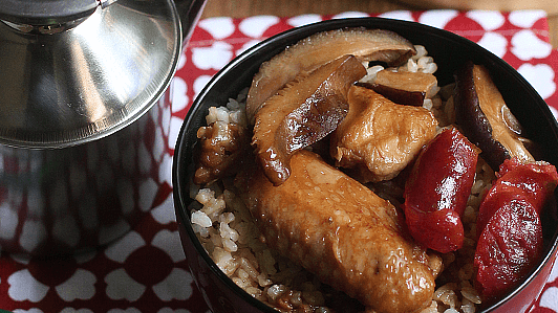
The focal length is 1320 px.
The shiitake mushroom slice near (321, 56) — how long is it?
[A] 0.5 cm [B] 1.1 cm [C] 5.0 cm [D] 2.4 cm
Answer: C
